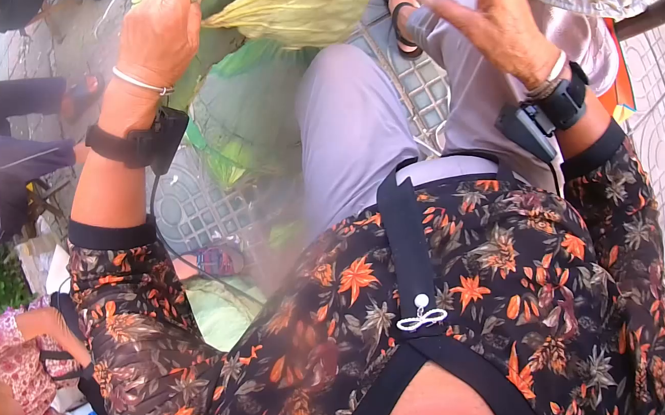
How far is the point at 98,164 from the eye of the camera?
0.721 ft

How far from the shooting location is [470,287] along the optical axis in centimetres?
21.5

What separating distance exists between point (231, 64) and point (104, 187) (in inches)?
21.97

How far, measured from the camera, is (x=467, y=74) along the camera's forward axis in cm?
32.2

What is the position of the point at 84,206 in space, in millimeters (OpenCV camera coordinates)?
(-223, 7, 220)

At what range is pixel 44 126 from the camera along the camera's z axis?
949 millimetres

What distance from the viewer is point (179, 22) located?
20.0 cm

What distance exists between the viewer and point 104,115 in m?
0.217

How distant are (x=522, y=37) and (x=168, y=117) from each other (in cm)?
33.5

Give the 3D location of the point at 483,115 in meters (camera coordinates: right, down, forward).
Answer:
(0.180, -0.097, 0.324)

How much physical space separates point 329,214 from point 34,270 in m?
1.477

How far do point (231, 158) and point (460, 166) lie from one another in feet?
1.809

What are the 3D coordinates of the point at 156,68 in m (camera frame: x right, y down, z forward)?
(-0.148, -0.116, 0.216)

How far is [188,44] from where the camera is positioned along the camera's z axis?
0.226 m

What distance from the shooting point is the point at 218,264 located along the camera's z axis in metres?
0.821

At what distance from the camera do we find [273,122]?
698 millimetres
